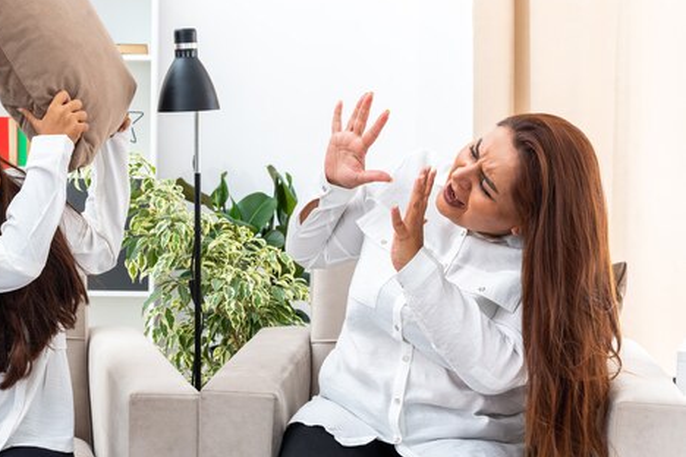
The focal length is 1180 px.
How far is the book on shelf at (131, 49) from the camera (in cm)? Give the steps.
Opposite edges: (117, 49), (149, 49)
Physical span: about 10.9 cm
Apparent span = 149 - 117 = 32 px
Depth = focal length * physical span / apparent span = 1180 * 10.9 / 32 = 401.9 cm
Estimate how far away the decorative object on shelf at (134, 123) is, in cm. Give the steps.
Opposite edges: (137, 110), (132, 143)
Physical span: about 12.3 cm
Apparent span = sqrt((137 - 132)^2 + (143 - 110)^2) = 33 px
Depth = focal length * physical span / apparent span = 1180 * 12.3 / 33 = 439.8 cm
